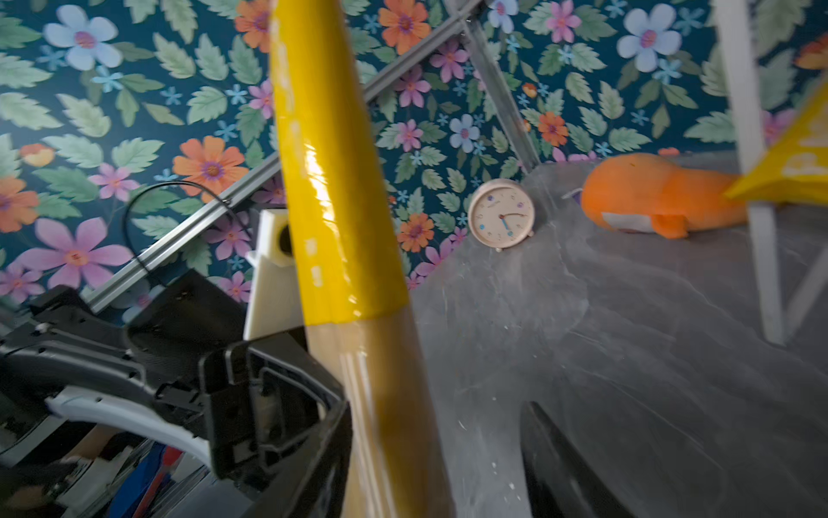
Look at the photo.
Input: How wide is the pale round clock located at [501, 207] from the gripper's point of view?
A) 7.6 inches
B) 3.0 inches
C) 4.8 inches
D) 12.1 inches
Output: C)
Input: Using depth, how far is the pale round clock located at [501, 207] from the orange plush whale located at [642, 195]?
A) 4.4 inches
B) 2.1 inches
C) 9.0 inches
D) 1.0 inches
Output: C)
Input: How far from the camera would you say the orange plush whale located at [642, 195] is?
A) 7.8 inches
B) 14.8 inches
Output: B)
